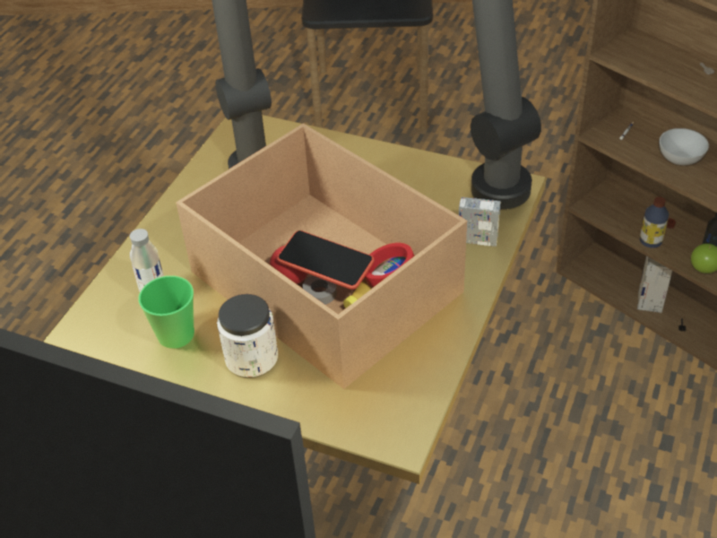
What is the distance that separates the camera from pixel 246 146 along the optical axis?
78.02 inches

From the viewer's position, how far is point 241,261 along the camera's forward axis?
168.3 cm

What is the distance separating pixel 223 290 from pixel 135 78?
240.1 centimetres

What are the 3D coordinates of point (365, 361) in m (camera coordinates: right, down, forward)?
(0.011, 0.152, 1.668)

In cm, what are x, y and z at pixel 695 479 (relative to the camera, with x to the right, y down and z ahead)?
(86.1, 53.8, 259.9)

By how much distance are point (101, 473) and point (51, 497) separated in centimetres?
13.7

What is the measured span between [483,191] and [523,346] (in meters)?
1.087

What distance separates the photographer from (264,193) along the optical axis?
190.0cm

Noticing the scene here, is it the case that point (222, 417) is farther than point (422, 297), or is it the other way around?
point (422, 297)

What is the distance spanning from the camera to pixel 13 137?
3.744 metres

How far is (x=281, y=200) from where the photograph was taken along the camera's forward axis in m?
1.948

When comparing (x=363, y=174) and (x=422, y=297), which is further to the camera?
(x=363, y=174)

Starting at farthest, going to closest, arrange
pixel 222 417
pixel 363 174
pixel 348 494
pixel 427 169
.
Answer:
pixel 348 494, pixel 427 169, pixel 363 174, pixel 222 417

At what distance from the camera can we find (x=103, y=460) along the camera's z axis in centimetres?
107.2

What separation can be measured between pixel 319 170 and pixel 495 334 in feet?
3.965

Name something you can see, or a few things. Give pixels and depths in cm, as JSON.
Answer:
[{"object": "jar", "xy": [247, 335], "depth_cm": 161.6}, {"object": "box", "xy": [480, 220], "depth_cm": 184.5}]

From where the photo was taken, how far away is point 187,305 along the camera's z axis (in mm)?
1675

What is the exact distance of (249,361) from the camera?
1.653m
